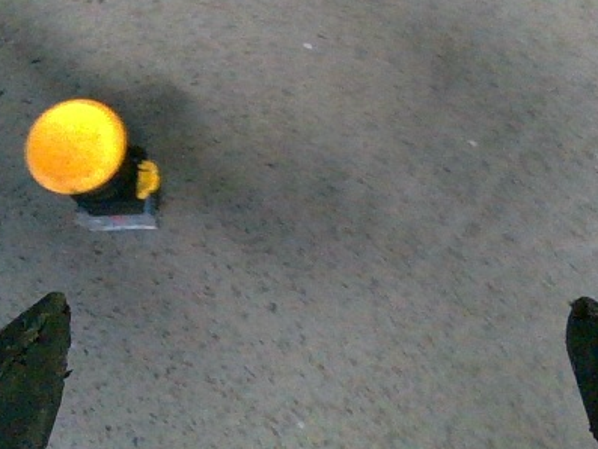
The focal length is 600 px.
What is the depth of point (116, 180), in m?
0.24
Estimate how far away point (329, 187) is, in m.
0.29
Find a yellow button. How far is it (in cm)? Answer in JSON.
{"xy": [77, 140], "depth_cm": 22.9}
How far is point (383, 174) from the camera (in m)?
0.29
